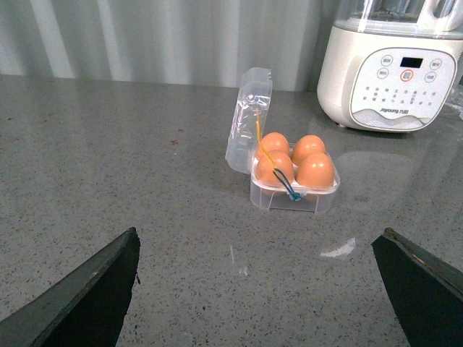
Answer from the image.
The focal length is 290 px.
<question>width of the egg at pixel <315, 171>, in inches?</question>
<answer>My estimate is 1.5 inches.</answer>
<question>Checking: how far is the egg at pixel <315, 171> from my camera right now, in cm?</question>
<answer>30.7 centimetres, roughly.</answer>
